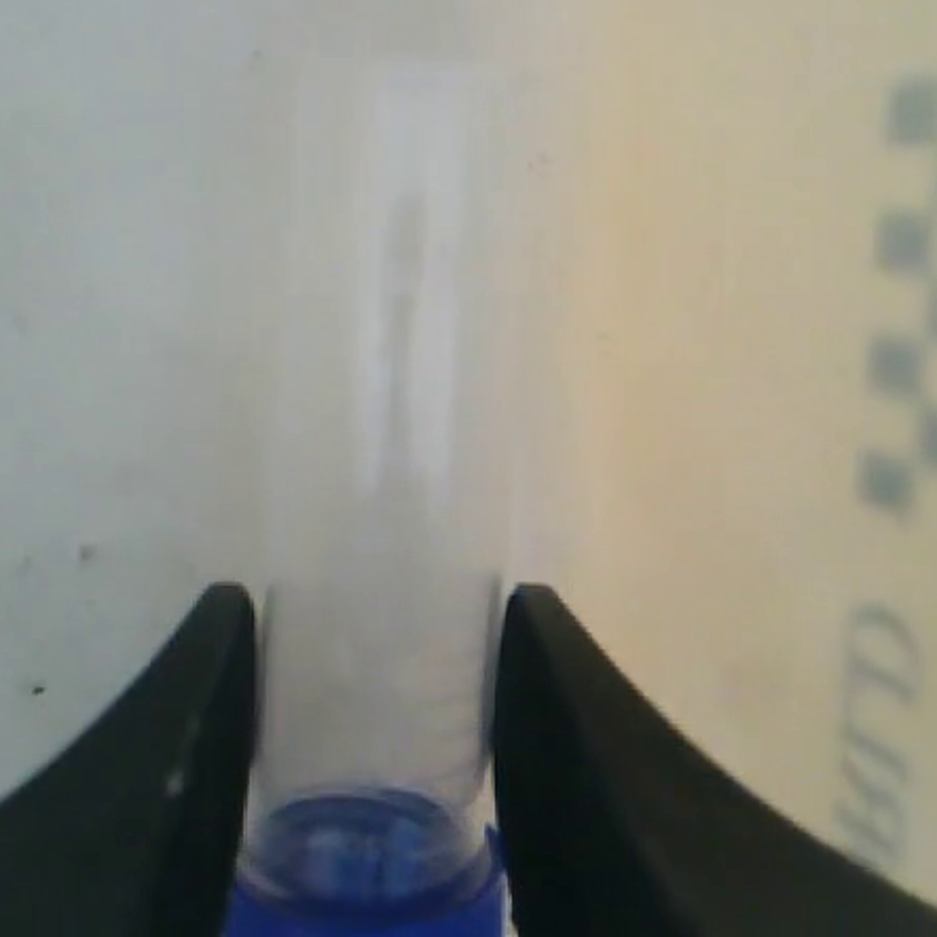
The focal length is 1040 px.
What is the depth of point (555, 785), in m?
0.08
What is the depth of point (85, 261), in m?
0.13
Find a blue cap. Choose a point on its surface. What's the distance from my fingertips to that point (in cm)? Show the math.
Where the fingertips would meet: pixel (379, 663), depth ≈ 12.0 cm
Blue cap: pixel (337, 864), depth ≈ 6.8 cm
Forward = object depth − fingertip depth = 6.8 − 12.0 = -5.2 cm
Right of the fingertips ≈ -0.3 cm
Down from the fingertips ≈ -0.1 cm
Distance = √(forward² + right² + down²) = √((-5.2)² + (-0.3)² + (-0.1)²) = 5.2 cm
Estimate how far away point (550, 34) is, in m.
0.14
